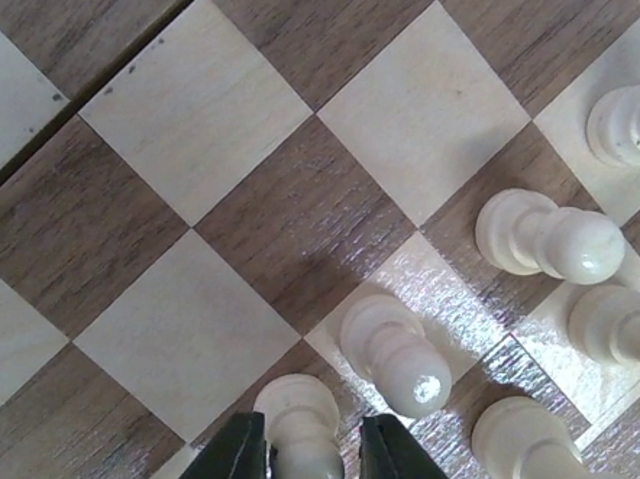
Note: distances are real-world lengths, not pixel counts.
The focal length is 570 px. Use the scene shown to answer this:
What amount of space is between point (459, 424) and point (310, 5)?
8.7 cm

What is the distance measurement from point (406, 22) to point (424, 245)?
0.042 metres

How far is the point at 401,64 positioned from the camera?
0.104m

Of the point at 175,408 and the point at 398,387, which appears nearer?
the point at 398,387

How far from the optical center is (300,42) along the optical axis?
0.101 metres

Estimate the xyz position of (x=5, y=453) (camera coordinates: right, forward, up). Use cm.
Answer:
(-5.9, 10.4, -4.0)

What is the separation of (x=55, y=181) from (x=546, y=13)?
95 millimetres

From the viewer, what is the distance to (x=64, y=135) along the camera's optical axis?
0.097 metres

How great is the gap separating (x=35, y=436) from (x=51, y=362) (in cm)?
1.5

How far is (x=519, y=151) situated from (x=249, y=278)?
2.26 inches

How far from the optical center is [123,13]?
0.096 meters

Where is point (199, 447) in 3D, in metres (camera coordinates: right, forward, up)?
(-0.024, 0.110, -0.041)

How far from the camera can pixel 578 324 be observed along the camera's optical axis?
115 mm

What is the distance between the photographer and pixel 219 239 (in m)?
0.104

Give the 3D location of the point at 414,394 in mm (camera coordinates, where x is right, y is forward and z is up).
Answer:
(14, 86, -23)

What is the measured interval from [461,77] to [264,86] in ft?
0.121

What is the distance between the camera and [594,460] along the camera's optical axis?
12.4 centimetres

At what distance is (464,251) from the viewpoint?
0.112 meters

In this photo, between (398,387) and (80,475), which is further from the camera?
(80,475)

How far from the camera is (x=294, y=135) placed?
10.3 cm
